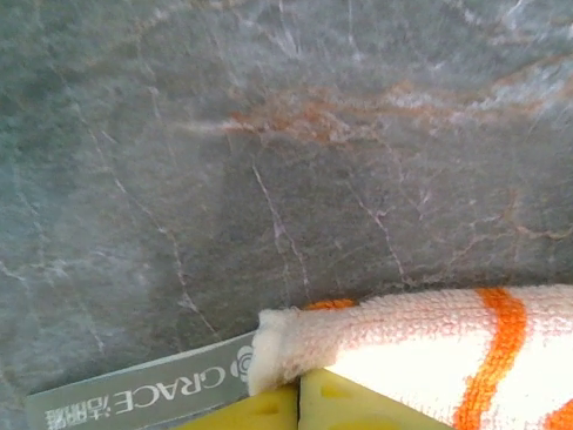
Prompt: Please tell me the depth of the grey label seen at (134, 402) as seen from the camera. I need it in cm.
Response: 10.2

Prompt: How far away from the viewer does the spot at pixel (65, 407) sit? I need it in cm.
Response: 10.1

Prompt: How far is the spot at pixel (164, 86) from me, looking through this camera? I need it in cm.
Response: 9.1

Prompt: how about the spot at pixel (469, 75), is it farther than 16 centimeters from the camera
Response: no

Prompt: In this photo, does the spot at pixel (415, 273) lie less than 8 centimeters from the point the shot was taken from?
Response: no

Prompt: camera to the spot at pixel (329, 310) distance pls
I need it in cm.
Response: 9.5

